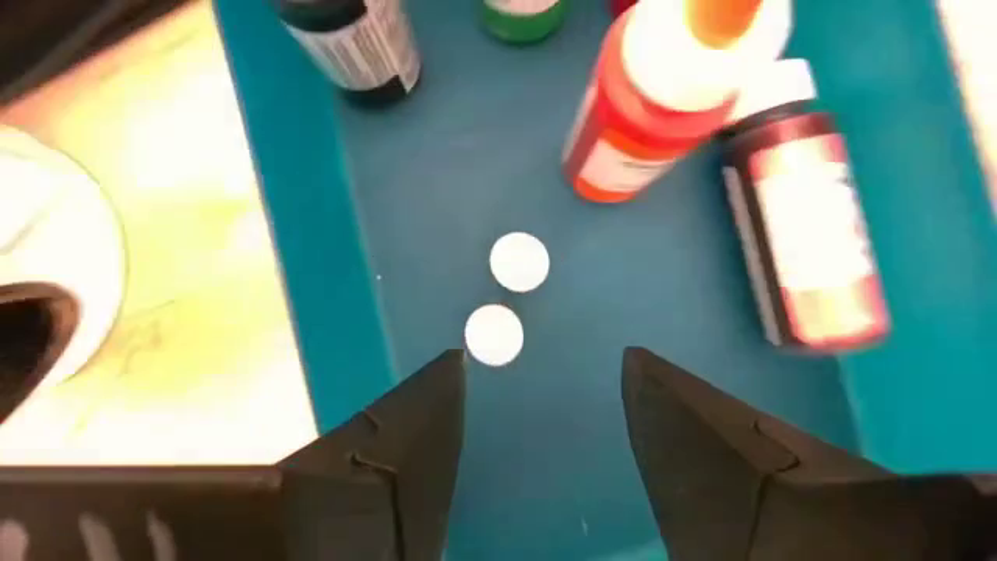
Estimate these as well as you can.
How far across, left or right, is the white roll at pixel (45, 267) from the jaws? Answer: 17.7 cm to the left
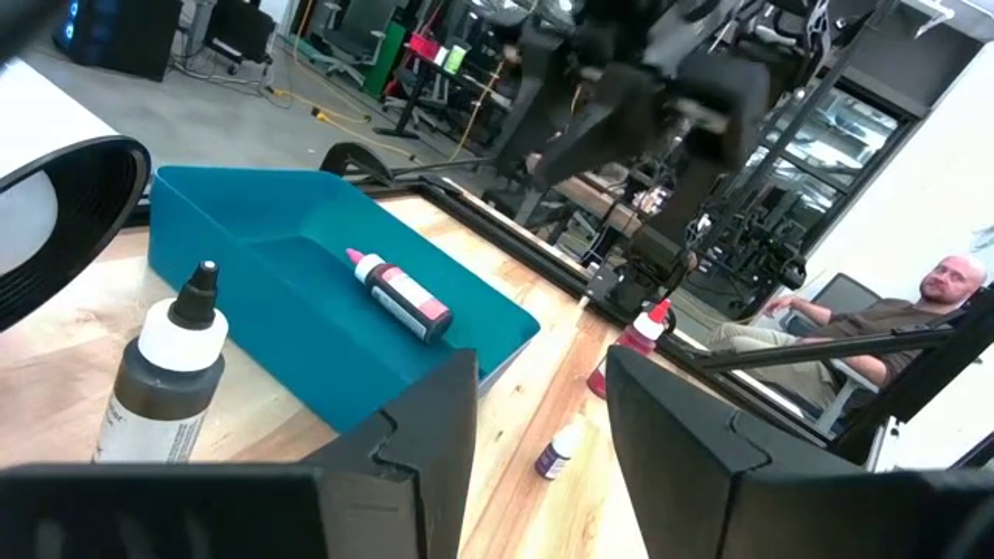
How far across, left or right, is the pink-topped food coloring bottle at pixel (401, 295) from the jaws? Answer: 9.6 cm to the left
